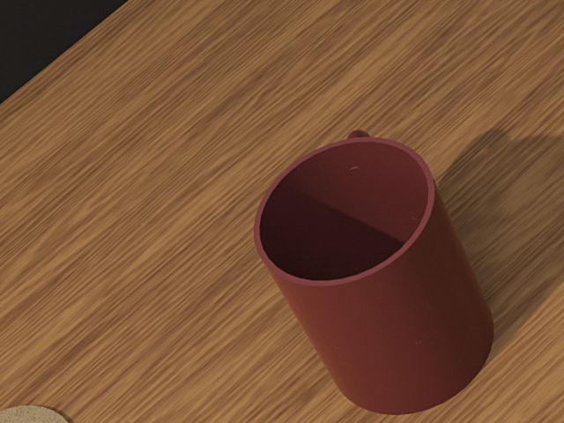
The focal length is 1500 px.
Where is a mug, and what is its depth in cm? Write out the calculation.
Location: (389, 309)
Edges: (309, 152), (452, 397)
Apparent span = √((452 - 309)² + (397 - 152)²) = 284 px
True span ≈ 14.3 cm
Distance = focal length · true span / apparent span = 1500 · 14.3 / 284 = 75.5 cm
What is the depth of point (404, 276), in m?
0.690
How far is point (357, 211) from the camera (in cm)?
77.6
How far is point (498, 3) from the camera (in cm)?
93.3
